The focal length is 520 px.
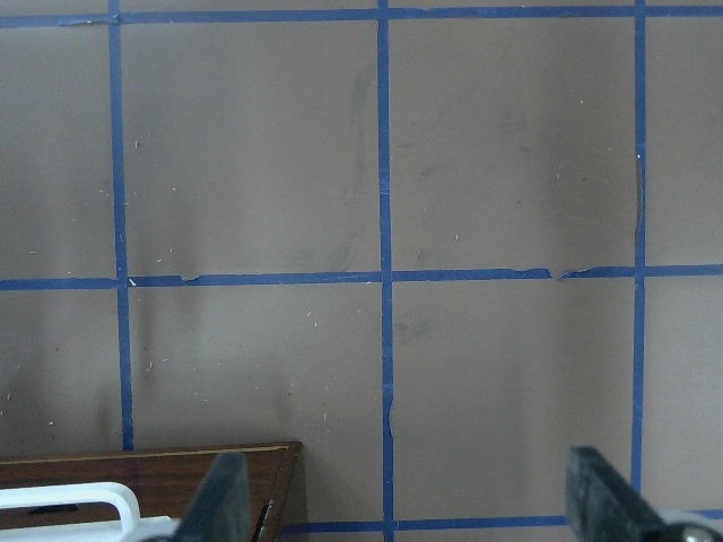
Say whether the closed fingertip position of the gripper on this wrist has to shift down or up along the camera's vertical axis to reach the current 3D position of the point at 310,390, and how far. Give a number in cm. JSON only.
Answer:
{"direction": "down", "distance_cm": 5.3}

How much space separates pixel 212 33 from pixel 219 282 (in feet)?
0.74

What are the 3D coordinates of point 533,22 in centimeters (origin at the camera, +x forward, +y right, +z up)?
(47.6, 15.5, 22.8)

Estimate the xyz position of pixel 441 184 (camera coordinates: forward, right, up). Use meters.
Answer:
(0.484, 0.072, 0.081)

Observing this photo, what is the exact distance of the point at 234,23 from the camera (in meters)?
0.47

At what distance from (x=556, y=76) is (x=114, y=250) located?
17.15 inches

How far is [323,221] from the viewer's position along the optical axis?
48.5 centimetres

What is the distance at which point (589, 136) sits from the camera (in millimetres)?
484

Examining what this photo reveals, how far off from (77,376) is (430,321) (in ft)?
1.10

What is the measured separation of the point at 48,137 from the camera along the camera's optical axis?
476mm

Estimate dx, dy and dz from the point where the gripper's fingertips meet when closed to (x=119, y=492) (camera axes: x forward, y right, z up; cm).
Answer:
(19.2, -17.7, -9.1)

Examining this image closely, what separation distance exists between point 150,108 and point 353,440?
35.9 cm

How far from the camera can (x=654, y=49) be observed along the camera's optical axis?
0.48m

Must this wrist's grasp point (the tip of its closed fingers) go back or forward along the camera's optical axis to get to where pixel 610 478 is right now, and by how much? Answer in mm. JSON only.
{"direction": "back", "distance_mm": 36}

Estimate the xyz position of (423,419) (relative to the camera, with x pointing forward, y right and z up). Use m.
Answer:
(0.497, 0.057, -0.139)

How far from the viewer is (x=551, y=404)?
49.9 centimetres

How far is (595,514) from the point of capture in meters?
0.13

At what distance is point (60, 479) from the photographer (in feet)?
1.46

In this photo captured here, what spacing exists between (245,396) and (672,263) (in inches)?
16.55

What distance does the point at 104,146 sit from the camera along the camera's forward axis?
477 millimetres

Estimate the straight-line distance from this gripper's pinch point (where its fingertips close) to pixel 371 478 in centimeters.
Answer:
36.6

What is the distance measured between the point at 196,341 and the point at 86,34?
29.5 cm
